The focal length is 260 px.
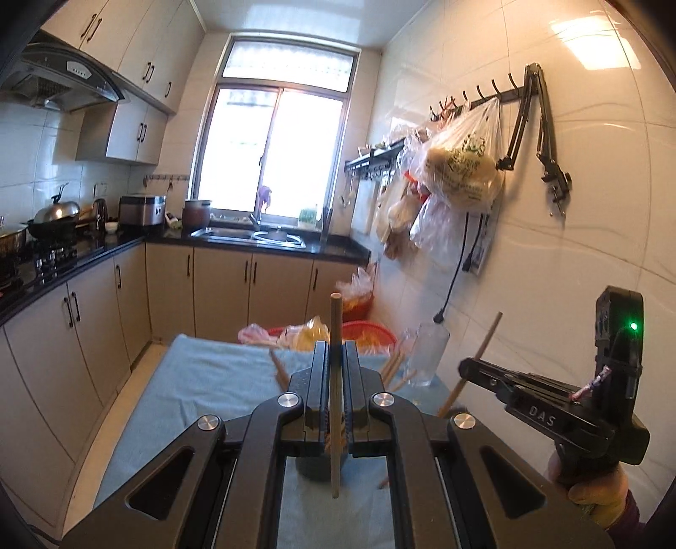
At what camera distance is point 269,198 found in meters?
1.687

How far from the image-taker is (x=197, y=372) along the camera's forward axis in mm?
486

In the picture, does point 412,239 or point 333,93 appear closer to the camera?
point 412,239

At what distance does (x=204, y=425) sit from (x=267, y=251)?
1471 millimetres

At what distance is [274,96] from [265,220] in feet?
3.542

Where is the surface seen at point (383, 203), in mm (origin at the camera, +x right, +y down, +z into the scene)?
(248, -405, 1289)

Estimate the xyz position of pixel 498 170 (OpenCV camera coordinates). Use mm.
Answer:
(439, -300, 553)

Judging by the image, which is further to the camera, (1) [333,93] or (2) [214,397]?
(1) [333,93]

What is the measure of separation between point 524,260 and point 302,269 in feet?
4.011

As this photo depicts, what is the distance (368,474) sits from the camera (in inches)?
13.38

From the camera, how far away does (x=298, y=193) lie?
6.543ft

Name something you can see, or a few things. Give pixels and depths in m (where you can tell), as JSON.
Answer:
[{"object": "dark container", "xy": [311, 469], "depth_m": 0.306}, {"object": "wooden chopstick", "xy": [335, 321]}]

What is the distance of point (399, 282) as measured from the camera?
118.6 centimetres

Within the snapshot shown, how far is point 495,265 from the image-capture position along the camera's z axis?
24.66 inches

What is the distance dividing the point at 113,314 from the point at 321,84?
7.397 ft

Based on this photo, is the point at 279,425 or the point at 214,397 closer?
the point at 279,425

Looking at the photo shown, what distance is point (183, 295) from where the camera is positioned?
144.5 cm

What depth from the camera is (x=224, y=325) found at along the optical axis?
1563 millimetres
